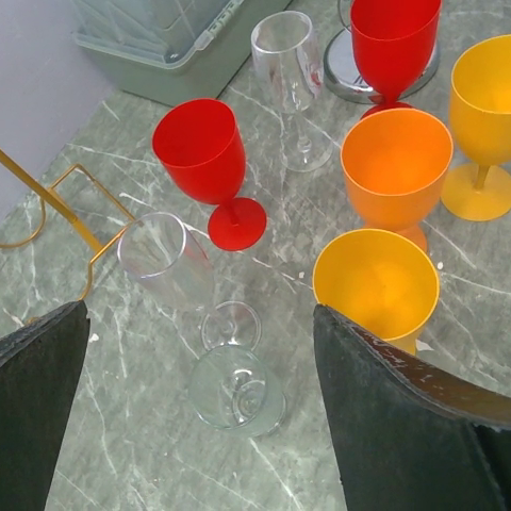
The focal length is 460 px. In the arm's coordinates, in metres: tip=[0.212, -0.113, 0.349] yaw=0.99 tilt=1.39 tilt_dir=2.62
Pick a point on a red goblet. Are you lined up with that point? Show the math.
Red goblet: at (197, 144)
Going straight down, the gripper lands at: (322, 438)
Error right in the image ≈ -0.087 m
Error up in the image ≈ 0.274 m
Image right, in the arm's axes = (cos(yaw), sin(yaw)) = (cos(0.99), sin(0.99)) = (0.549, 0.836)
Image up, in the arm's axes = (-sin(yaw), cos(yaw)) = (-0.836, 0.549)
Move = error right · image right + error up · image up = -0.087 · (0.549, 0.836) + 0.274 · (-0.836, 0.549) = (-0.277, 0.078) m
Goal = tip + move = (0.212, -0.113) + (-0.277, 0.078) = (-0.065, -0.035) m
Length of the move = √((-0.277)² + 0.078²) = 0.288 m
Lined up (within 0.02 m)? 0.288 ≥ 0.02, so no
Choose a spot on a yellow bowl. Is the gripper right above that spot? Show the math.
Yellow bowl: at (376, 282)
Going straight down, the gripper lands at: (322, 438)
Error right in the image ≈ 0.065 m
Error up in the image ≈ 0.106 m
Image right, in the arm's axes = (cos(yaw), sin(yaw)) = (cos(0.99), sin(0.99)) = (0.549, 0.836)
Image up, in the arm's axes = (-sin(yaw), cos(yaw)) = (-0.836, 0.549)
Move = error right · image right + error up · image up = 0.065 · (0.549, 0.836) + 0.106 · (-0.836, 0.549) = (-0.053, 0.113) m
Goal = tip + move = (0.212, -0.113) + (-0.053, 0.113) = (0.159, 0.000) m
Length of the move = √((-0.053)² + 0.113²) = 0.125 m
Lined up (within 0.02 m)? 0.125 ≥ 0.02, so no
